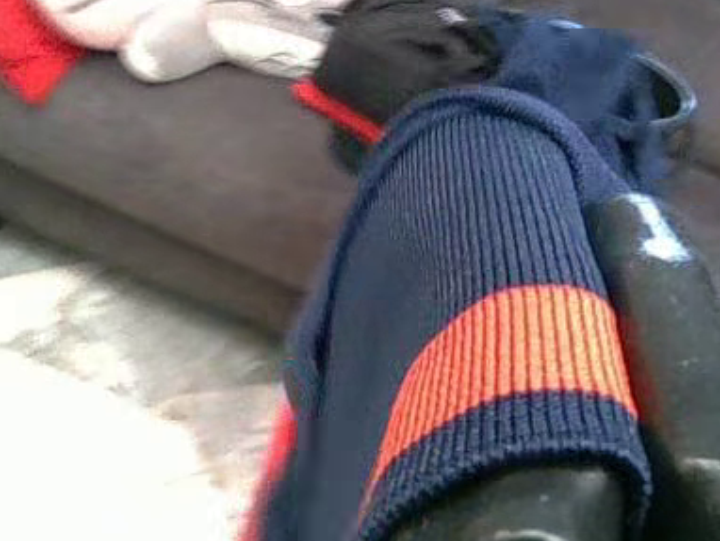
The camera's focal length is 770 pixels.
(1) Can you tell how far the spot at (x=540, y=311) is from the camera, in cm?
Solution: Looks like 6.1 cm.
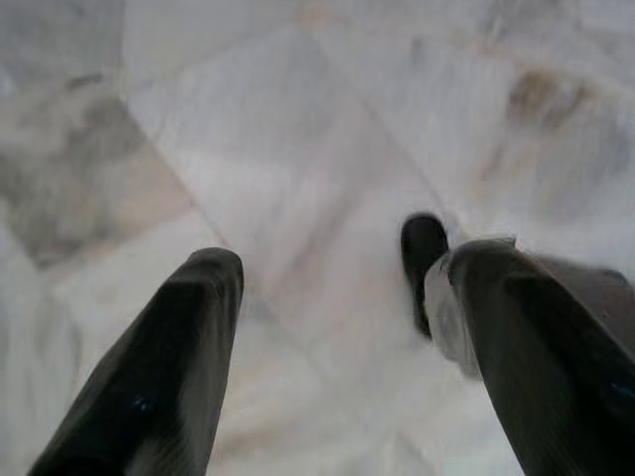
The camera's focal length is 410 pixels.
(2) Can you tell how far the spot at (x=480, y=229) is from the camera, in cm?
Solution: Looks like 64.8 cm.
